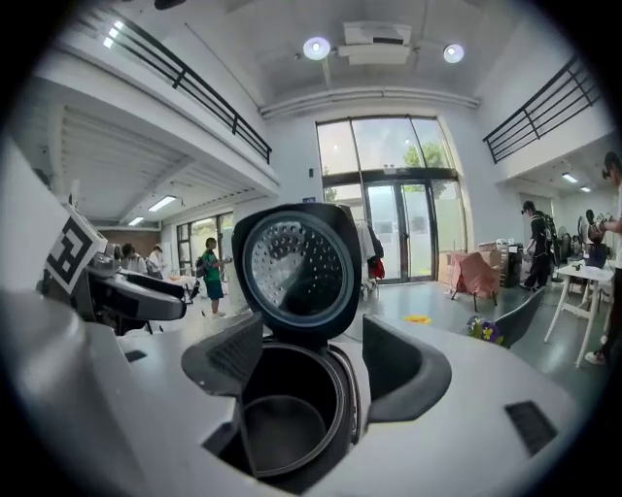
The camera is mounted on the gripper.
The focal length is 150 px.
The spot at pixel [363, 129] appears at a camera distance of 10.1 ft.
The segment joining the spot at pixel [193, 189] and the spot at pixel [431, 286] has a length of 18.8 ft.
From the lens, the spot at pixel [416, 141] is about 9.1 ft away.
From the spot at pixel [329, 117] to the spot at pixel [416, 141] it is 7.6 ft.
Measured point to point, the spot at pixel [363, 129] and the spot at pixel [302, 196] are 8.0 ft apart.
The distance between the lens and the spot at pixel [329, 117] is 10.3 ft.
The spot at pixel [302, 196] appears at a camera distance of 10.7 ft.
